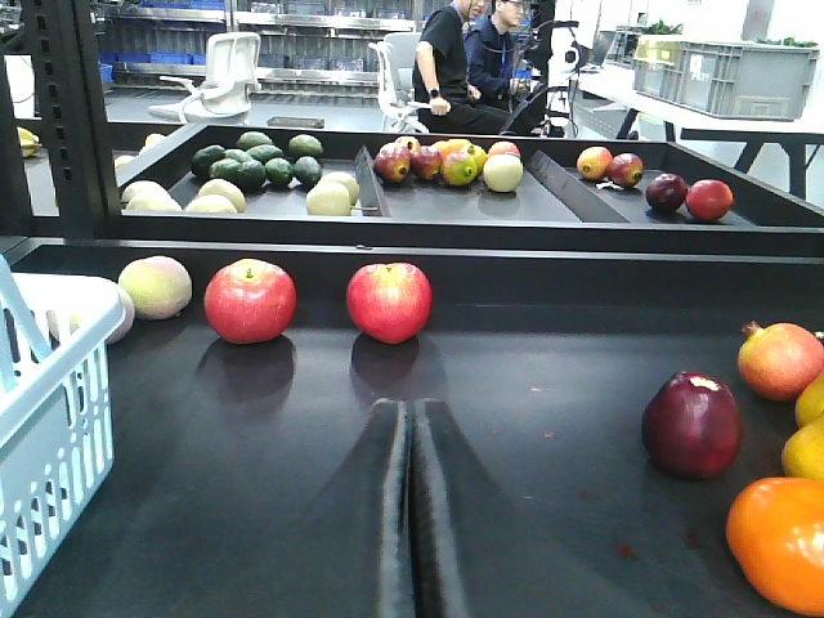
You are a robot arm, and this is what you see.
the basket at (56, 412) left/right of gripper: Left.
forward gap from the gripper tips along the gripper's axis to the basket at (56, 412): 252 mm.
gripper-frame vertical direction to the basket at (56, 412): Down.
